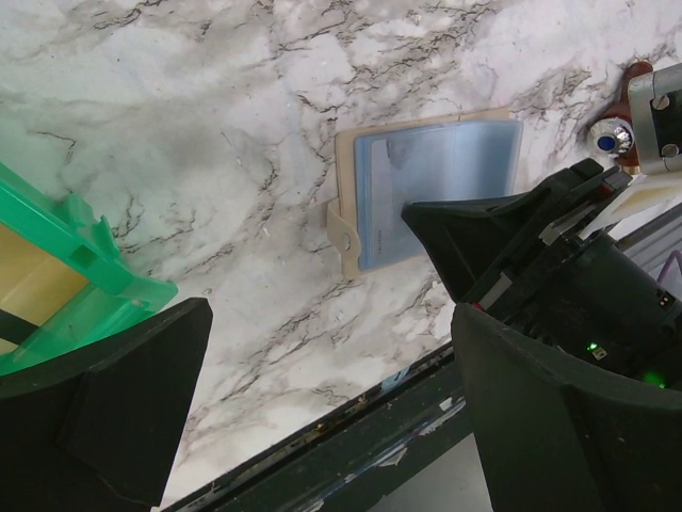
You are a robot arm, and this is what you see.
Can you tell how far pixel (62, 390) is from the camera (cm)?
7

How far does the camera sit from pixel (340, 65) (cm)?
25

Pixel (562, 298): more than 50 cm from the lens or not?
no

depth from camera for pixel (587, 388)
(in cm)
7

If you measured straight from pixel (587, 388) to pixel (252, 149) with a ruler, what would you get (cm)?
21

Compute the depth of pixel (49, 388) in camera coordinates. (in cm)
7

